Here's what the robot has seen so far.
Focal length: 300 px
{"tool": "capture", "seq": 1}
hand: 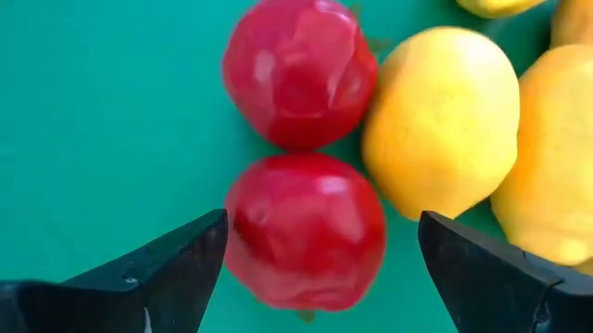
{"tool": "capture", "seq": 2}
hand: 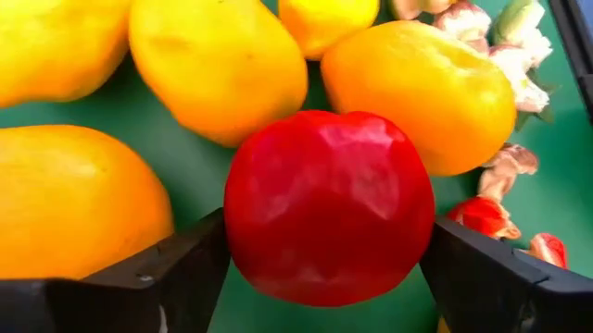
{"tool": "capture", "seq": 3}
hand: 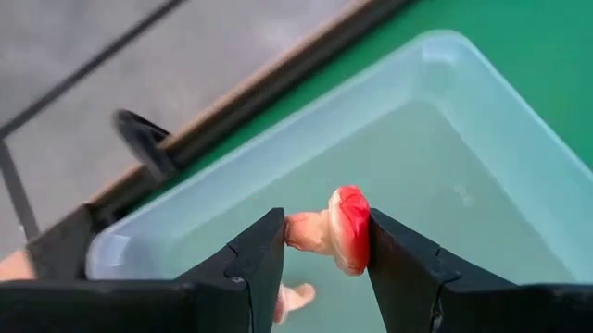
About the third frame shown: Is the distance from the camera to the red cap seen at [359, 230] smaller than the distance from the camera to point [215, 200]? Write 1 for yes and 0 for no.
1
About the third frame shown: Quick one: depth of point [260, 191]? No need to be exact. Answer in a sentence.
It's roughly 238 millimetres from the lens.
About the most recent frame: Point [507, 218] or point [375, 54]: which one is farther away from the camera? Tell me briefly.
Looks like point [375, 54].
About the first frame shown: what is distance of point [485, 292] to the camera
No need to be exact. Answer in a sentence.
That's 74 millimetres.
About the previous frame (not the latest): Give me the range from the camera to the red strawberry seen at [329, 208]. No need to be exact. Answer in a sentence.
It's roughly 74 millimetres from the lens.
